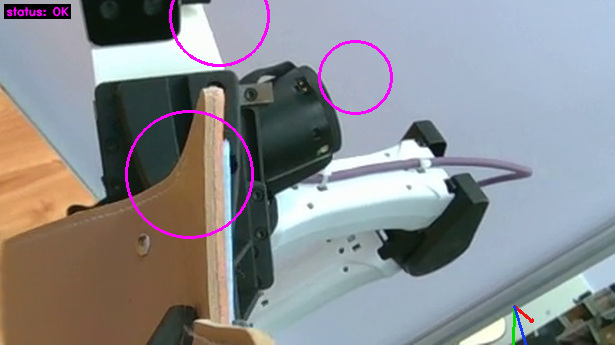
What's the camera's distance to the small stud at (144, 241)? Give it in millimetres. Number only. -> 170
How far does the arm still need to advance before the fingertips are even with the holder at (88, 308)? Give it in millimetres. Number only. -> 23
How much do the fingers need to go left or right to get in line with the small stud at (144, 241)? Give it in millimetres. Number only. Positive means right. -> -20
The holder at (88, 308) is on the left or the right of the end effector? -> left
